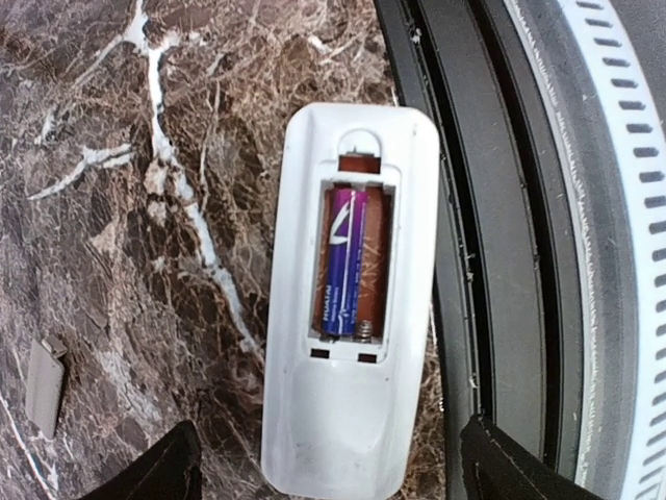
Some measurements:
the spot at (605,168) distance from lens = 11 centimetres
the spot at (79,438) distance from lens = 13 centimetres
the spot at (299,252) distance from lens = 10 centimetres
